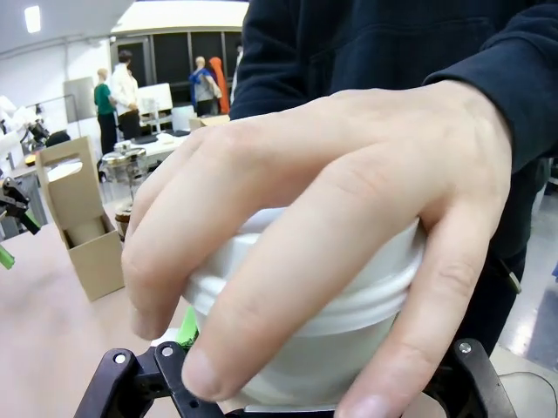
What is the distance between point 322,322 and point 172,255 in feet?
0.125

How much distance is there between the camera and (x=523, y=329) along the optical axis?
1281mm

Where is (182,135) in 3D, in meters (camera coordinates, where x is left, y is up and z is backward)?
(0.562, 0.471, -1.751)

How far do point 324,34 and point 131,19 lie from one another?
253.39 inches

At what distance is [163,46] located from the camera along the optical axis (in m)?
5.539

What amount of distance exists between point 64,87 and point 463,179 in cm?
644.2

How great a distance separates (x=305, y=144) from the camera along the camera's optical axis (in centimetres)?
7.7

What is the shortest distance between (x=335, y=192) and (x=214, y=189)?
28mm

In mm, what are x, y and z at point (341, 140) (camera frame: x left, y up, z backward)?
(-16, 19, -79)

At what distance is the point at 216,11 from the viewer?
5815mm

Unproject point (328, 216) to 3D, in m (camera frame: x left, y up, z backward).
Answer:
(-0.010, 0.000, -0.062)

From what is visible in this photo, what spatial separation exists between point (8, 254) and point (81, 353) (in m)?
0.177

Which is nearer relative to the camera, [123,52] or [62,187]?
[62,187]

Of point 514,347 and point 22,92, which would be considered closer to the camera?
point 514,347

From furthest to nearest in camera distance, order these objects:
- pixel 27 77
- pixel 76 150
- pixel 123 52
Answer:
1. pixel 27 77
2. pixel 123 52
3. pixel 76 150

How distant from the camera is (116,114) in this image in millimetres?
3821

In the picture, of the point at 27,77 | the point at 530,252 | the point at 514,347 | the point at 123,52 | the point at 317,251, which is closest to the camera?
the point at 317,251

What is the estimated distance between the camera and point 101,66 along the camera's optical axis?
4939 millimetres

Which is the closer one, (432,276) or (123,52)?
(432,276)

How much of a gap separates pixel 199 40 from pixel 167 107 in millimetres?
2421

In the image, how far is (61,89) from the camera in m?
4.518

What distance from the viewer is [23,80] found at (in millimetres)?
3911

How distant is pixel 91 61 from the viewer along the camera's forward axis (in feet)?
15.615
